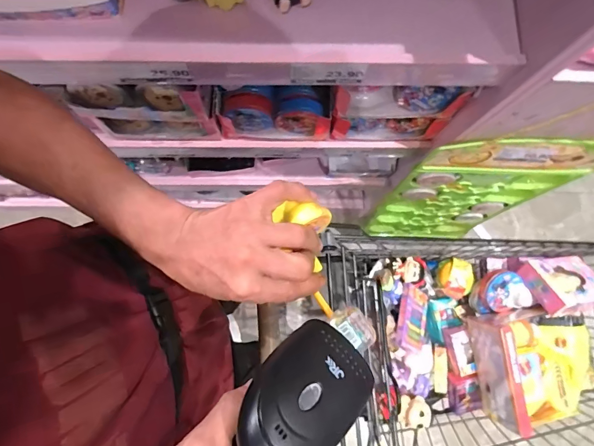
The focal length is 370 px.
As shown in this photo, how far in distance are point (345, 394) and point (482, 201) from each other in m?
0.819

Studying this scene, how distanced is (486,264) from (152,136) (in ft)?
2.528

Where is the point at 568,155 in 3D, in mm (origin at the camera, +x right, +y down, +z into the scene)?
(461, -115, 632)

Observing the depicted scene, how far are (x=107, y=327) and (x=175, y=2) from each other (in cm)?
38.5

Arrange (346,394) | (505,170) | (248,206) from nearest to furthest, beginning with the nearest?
(346,394) → (248,206) → (505,170)

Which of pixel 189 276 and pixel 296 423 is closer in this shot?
pixel 296 423

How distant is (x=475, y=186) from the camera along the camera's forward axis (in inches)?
31.42

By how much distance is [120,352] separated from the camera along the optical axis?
1.041ft

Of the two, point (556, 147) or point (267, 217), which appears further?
point (556, 147)

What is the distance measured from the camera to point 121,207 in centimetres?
30.1

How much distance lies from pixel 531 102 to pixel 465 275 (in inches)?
17.26

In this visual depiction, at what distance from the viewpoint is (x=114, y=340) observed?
31.7 cm

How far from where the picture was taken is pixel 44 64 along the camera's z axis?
42.0 centimetres

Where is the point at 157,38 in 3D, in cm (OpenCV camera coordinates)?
(-17.1, -22.5, 44.0)

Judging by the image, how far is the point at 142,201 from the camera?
30.6 cm

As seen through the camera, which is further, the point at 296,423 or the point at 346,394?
the point at 346,394

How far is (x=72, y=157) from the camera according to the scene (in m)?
0.295

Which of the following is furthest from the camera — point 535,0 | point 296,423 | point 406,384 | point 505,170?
point 406,384

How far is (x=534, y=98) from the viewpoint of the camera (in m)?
0.483

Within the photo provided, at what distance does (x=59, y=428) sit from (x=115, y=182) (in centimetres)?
18.3

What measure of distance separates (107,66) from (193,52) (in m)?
0.101

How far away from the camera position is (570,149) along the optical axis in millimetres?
617

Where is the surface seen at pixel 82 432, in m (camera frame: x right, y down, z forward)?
(-0.155, 0.151, 0.269)
